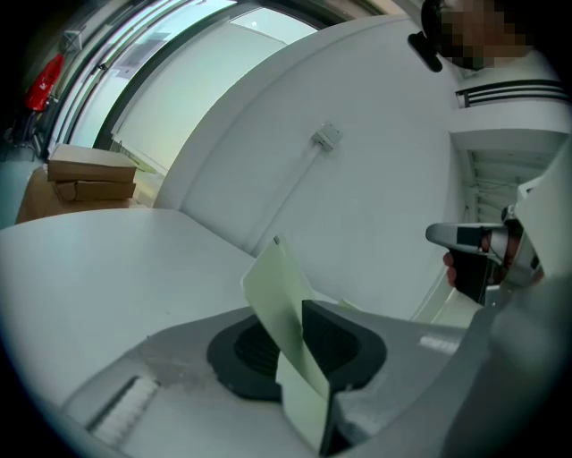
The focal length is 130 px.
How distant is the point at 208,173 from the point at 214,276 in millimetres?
324

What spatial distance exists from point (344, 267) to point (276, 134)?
61.2 centimetres

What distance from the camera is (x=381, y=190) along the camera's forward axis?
53.6cm

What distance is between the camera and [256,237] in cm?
46.4

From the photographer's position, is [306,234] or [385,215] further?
[385,215]

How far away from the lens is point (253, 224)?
1.479 feet

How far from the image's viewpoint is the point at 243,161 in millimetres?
393

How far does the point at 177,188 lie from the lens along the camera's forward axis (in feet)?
1.121

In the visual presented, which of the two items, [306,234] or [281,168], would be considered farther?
[306,234]

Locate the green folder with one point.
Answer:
(279, 287)

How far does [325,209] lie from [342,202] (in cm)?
8.1

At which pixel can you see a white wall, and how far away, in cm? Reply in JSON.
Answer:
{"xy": [357, 117], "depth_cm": 42.4}

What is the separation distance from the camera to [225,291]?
23.3 cm

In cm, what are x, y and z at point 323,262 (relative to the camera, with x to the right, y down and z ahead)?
(14.8, 12.6, 55.7)

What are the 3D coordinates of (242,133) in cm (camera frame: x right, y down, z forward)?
(-15.2, -32.4, 36.7)

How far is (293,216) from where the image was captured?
47.9 centimetres

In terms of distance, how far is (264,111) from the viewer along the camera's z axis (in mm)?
360

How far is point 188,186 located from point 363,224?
2.272ft
